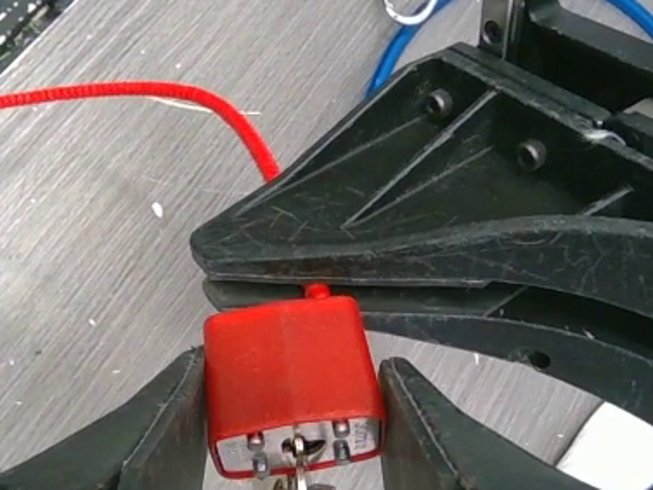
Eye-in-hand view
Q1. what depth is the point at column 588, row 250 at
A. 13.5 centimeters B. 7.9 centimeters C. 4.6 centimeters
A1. A

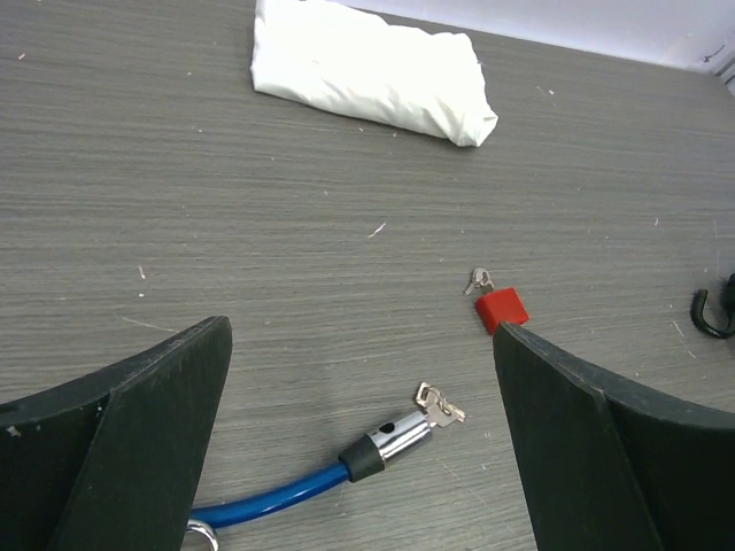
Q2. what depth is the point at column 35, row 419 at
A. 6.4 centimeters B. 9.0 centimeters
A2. A

